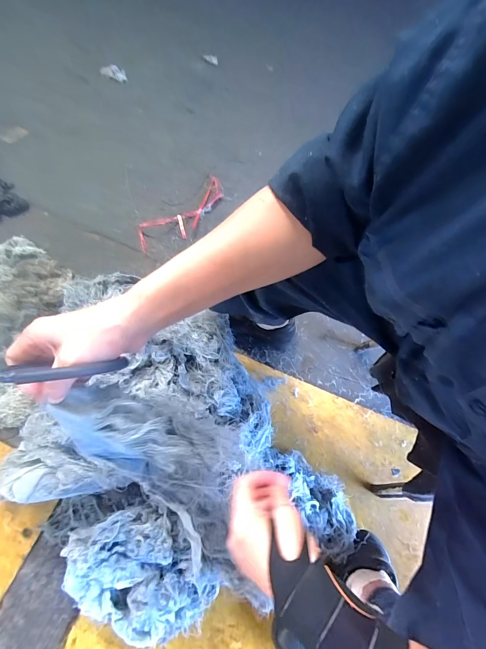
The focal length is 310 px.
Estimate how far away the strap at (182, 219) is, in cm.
93.7
